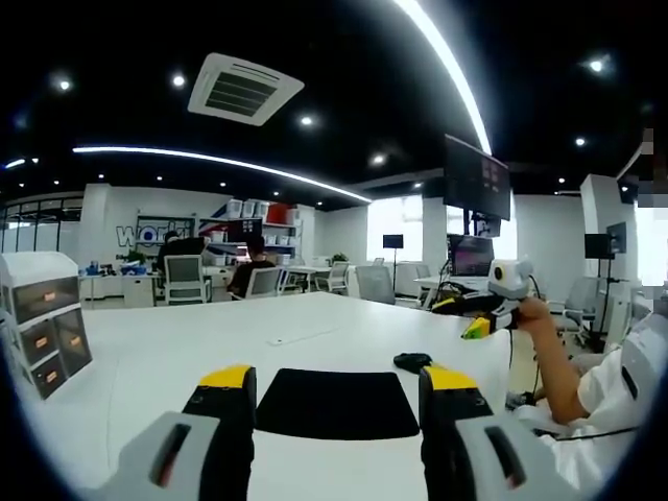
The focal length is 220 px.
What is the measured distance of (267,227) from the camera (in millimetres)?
5430

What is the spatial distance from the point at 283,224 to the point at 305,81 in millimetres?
4303

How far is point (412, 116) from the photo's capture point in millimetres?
2278

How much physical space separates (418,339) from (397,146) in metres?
3.41

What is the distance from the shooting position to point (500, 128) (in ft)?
6.36

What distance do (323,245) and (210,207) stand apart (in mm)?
3453

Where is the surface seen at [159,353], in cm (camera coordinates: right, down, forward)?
(-45.2, 22.5, 38.2)

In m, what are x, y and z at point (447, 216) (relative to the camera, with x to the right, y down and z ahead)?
(2.602, -1.138, 4.704)

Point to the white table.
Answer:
(157, 365)

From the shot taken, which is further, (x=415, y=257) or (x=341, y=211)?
(x=341, y=211)

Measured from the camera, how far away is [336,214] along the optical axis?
6.45 m

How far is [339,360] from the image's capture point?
501mm

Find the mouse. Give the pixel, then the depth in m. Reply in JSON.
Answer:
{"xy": [413, 363], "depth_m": 0.434}

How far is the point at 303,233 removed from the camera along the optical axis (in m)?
6.12

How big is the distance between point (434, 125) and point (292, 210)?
430.3 centimetres

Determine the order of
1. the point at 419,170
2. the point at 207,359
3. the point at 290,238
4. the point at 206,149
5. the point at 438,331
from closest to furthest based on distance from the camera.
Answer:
the point at 207,359
the point at 438,331
the point at 206,149
the point at 419,170
the point at 290,238

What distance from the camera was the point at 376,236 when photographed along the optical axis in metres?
6.05

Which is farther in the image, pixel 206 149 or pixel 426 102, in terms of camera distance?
pixel 206 149

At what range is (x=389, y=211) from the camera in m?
5.81
